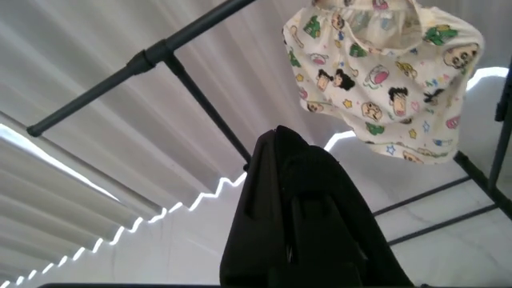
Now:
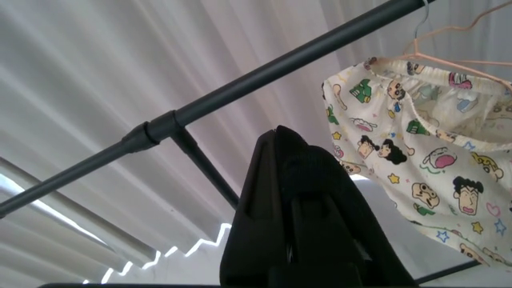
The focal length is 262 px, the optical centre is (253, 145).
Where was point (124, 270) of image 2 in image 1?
[134, 226]
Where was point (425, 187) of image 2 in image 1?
[371, 105]
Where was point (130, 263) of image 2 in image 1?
[139, 220]
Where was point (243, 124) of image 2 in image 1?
[233, 81]
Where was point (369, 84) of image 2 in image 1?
[317, 19]
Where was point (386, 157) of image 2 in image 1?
[339, 85]
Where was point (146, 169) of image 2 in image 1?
[147, 127]
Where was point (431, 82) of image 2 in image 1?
[361, 8]
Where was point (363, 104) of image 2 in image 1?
[315, 39]
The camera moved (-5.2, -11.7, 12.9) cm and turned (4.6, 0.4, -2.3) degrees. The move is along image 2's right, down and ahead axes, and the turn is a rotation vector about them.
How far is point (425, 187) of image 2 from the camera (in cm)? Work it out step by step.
Match in image 1: (371, 105)
Lens distortion: small
Without the rotation = (371, 105) rotated by (-4.6, -0.4, 2.3) degrees = (369, 131)
Parallax in x = 369 - 425 = -56 px
Pixels from centre = 369 - 253 = 116 px
Depth = (focal length · move right - pixels from centre · move ahead) / parallax = (262 · (-5.2) - 116 · 12.9) / (-56) = (-1362.4 - 1496.4) / (-56) = -2858.8 / (-56) = 51.1 cm
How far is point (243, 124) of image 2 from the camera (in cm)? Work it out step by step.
Match in image 1: (233, 81)
Lens distortion: small
Without the rotation = (233, 81) rotated by (-4.6, -0.4, 2.3) degrees = (234, 102)
Parallax in y = 102 - 124 = -22 px
Pixels from centre = 102 - 145 = -43 px
Depth = (focal length · move down - pixels from centre · move ahead) / parallax = (262 · (-11.7) - (-43) · 12.9) / (-22) = (-3065.4 - (-554.7)) / (-22) = -2510.7 / (-22) = 114.1 cm
